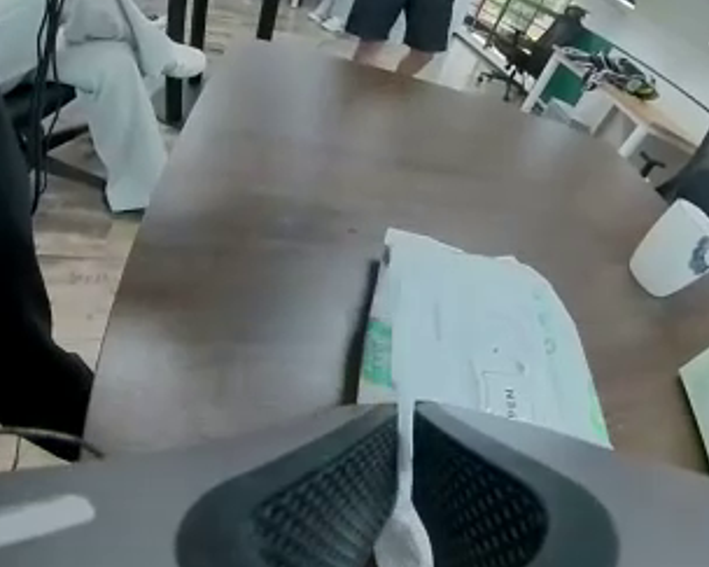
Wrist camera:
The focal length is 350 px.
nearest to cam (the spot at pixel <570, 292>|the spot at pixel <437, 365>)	The spot at pixel <437, 365>.
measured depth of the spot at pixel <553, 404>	162 millimeters.
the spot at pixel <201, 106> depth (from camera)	301 millimeters.
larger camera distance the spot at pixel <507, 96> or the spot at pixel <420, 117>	The spot at pixel <507, 96>.
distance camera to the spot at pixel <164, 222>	217 millimeters.
